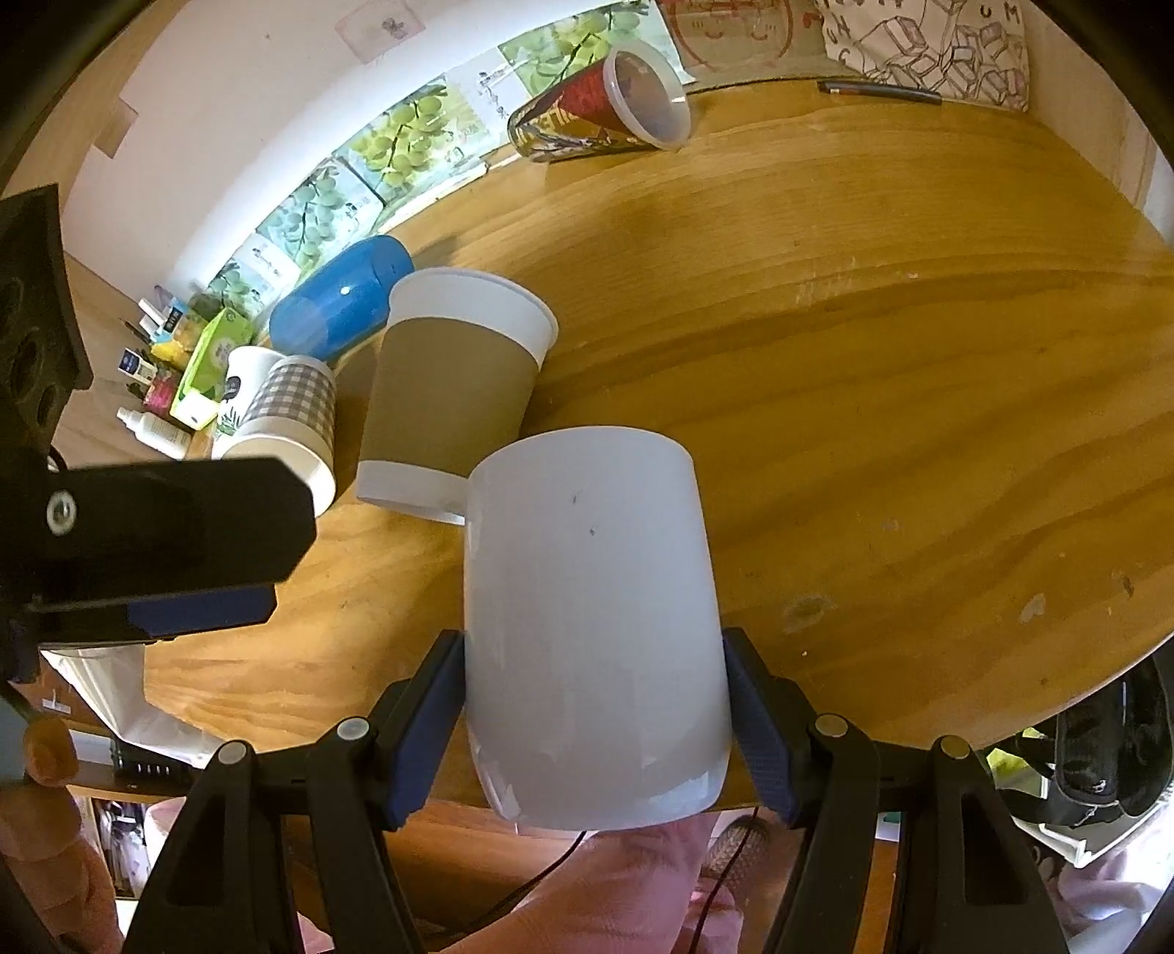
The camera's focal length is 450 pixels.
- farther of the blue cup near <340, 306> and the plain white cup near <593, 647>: The blue cup
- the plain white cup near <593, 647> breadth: 57 millimetres
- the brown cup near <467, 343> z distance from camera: 135 millimetres
